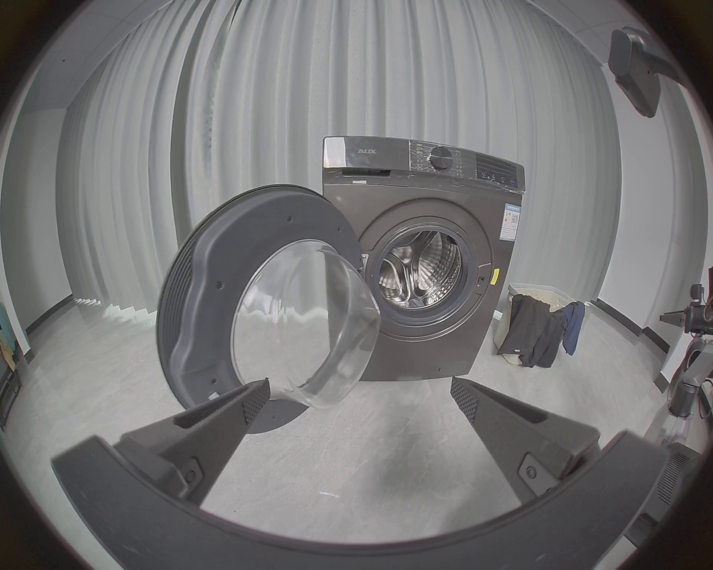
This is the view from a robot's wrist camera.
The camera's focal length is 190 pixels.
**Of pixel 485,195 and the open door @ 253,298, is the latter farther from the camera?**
No.

